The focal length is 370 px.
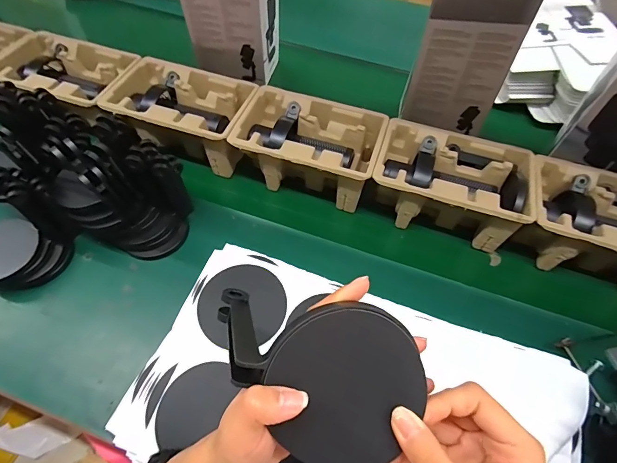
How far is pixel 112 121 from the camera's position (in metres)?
0.452

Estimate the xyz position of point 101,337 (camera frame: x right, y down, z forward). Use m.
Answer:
(-0.279, 0.143, 0.492)

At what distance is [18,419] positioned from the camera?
3.665 feet

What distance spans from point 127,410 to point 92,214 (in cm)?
27.3

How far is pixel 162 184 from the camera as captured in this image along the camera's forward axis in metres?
0.491

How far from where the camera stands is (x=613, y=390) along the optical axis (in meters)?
0.455

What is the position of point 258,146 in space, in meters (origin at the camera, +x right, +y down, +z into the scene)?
(-0.075, -0.126, 0.545)

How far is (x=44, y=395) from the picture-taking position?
453 mm

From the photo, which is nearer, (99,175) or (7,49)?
(99,175)

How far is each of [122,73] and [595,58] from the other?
0.889 meters

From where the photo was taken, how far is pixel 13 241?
0.506 metres

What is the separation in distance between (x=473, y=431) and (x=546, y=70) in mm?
771

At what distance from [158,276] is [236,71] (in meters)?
0.466

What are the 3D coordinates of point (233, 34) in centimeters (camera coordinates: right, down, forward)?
(-14.6, -38.0, 70.5)

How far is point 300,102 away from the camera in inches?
23.86

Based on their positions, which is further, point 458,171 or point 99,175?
point 458,171

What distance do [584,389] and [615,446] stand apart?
12.3 cm

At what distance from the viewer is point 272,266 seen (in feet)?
1.433

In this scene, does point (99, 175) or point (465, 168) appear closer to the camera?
point (99, 175)

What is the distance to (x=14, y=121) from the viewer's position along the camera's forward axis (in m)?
0.471

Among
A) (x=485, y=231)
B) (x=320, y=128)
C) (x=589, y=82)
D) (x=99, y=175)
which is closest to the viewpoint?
(x=99, y=175)

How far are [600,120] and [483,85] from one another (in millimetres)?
184

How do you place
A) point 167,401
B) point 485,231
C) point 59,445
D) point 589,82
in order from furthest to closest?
point 59,445 → point 589,82 → point 485,231 → point 167,401
